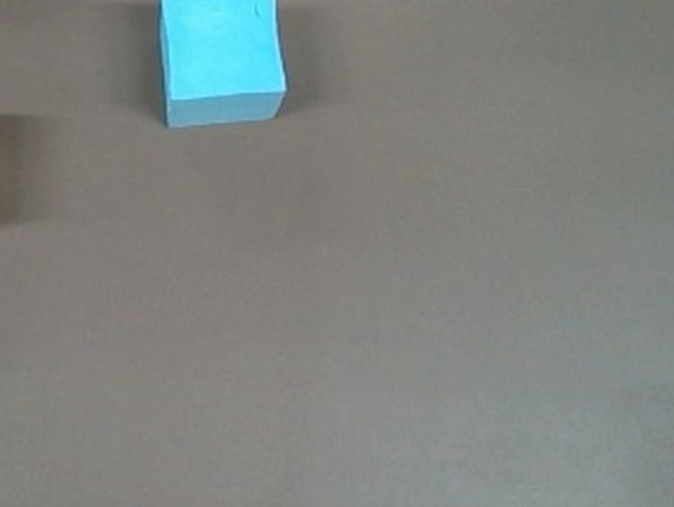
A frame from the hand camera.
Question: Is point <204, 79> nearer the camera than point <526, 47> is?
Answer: Yes.

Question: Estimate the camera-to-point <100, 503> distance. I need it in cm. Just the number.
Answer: 48.1

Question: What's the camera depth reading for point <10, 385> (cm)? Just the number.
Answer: 47.7

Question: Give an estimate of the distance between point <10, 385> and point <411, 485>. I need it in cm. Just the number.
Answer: 22.5

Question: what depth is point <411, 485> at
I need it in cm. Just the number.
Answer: 51.7

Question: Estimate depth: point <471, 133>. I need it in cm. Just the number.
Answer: 54.7

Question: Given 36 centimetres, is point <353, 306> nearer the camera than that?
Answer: No.

